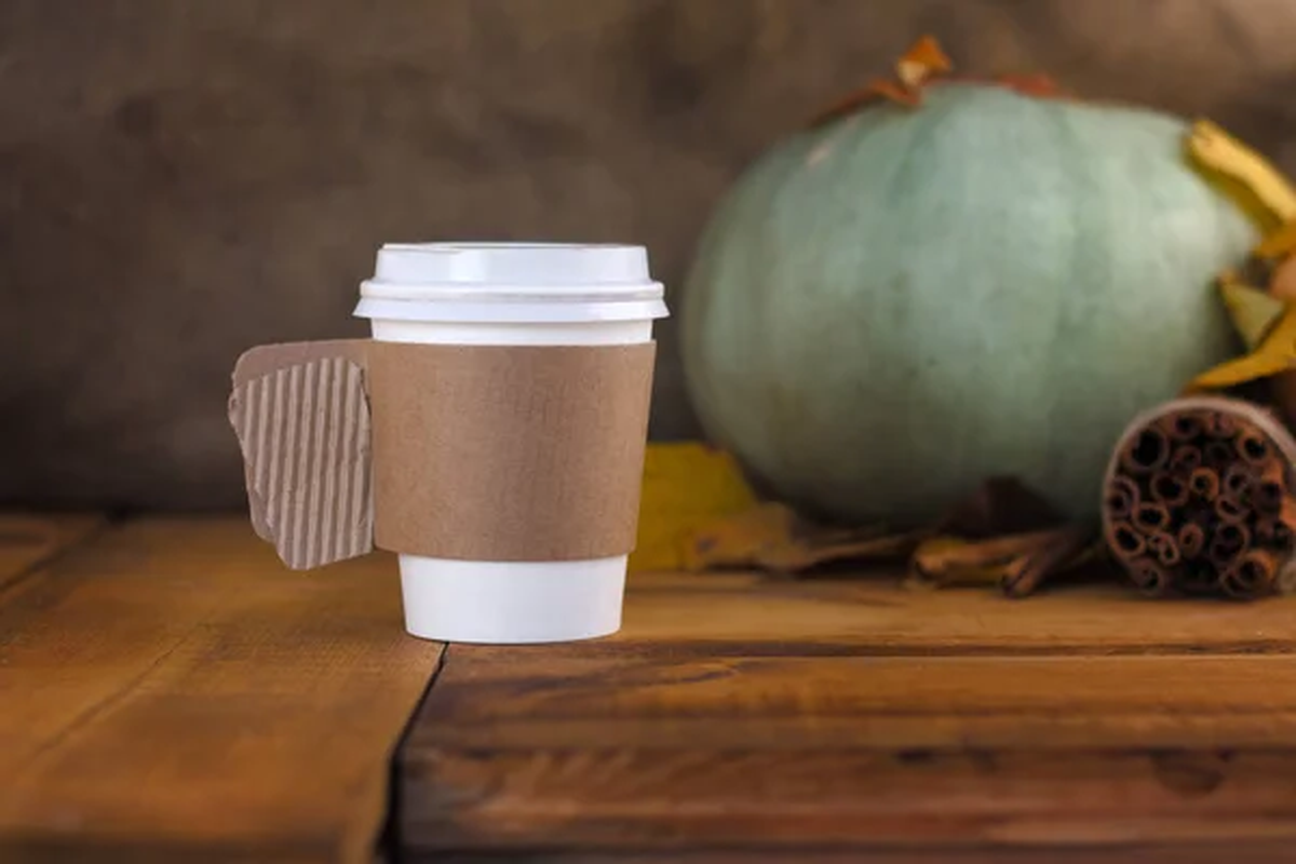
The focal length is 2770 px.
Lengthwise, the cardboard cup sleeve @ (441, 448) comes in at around 4.3 inches.
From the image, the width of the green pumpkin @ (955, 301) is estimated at 7.2 inches.
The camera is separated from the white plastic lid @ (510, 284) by 29.3 inches.
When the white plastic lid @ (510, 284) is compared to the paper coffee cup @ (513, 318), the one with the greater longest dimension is the paper coffee cup.
